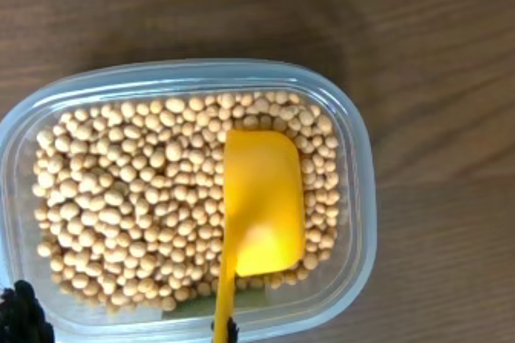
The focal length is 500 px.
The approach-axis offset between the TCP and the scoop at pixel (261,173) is 11.5 cm.
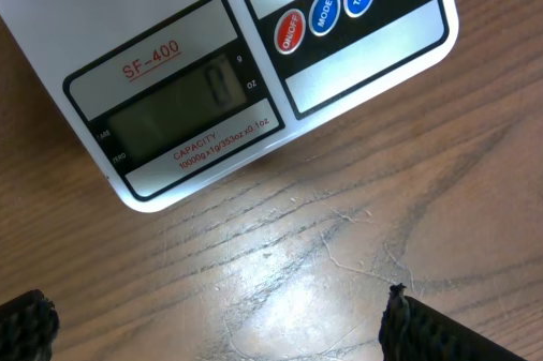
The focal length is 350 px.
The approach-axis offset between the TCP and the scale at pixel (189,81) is 6.6 cm.
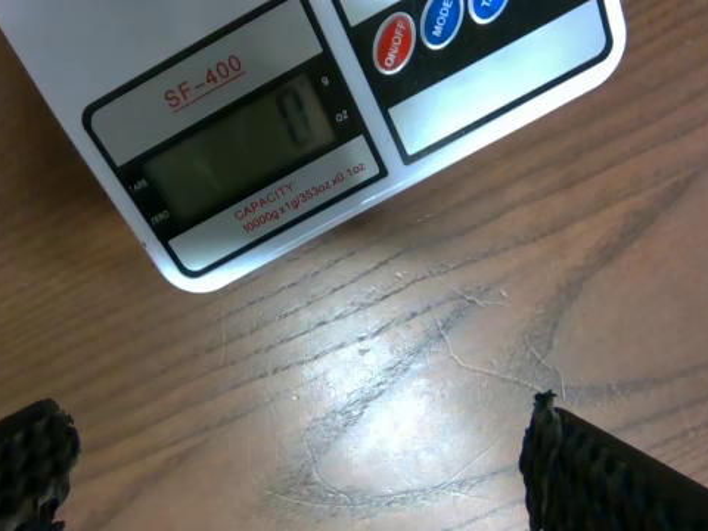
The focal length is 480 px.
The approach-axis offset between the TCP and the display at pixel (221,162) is 6.4 cm.
